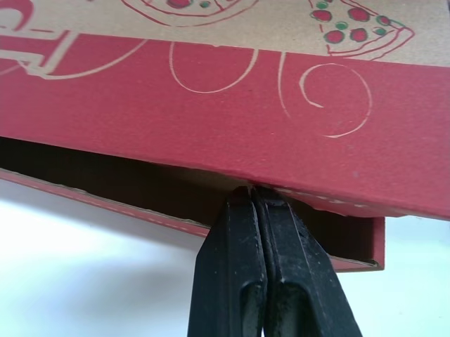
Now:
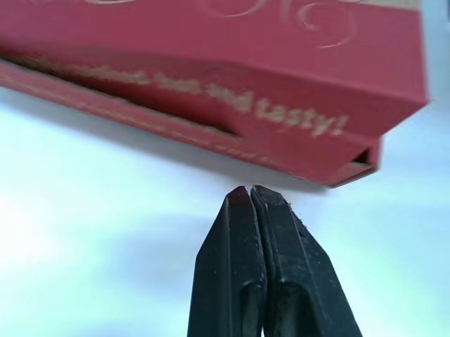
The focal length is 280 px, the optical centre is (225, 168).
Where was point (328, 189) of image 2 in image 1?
hidden
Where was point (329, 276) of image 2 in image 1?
on the gripper
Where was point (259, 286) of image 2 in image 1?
on the gripper
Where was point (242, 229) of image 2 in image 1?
on the gripper
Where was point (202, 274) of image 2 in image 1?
on the gripper
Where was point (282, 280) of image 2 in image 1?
on the gripper
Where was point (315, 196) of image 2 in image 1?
hidden
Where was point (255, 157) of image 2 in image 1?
hidden
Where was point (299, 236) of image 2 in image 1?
on the gripper
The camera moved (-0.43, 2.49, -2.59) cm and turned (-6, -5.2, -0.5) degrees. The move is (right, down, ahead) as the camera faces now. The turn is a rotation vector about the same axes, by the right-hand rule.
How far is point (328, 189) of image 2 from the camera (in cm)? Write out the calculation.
Match in image 1: hidden, so can't triangulate
Depth by eye: about 17.0 cm
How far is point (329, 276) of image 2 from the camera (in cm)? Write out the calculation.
Match in image 1: it moves with the camera, so can't triangulate
Depth by eye: about 5.9 cm
